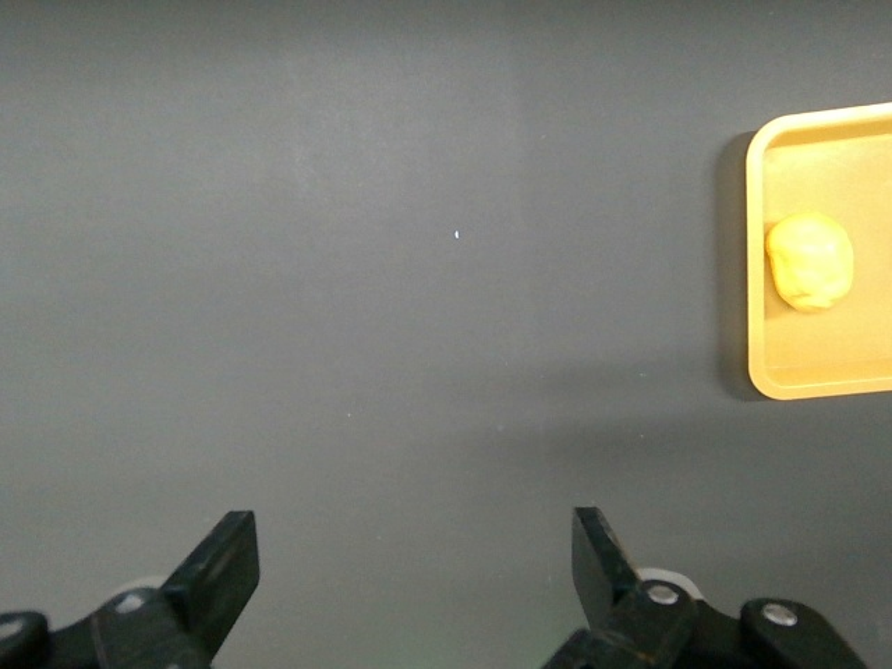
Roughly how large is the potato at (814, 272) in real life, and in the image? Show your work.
Physical span ≈ 9.0 cm
Edge pixels: (801, 214), (823, 309)
Span in pixels = √((823 - 801)² + (309 - 214)²) = 98 px
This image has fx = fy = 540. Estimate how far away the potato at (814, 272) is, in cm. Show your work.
Distance = focal length × physical span / span in pixels = 540 × 9.0 / 98 = 49.6 cm
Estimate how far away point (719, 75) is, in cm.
49.2
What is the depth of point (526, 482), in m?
0.57
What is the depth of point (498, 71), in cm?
49.9
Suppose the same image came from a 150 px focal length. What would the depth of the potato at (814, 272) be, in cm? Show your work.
Distance = focal length × physical span / span in pixels = 150 × 9.0 / 98 = 13.8 cm
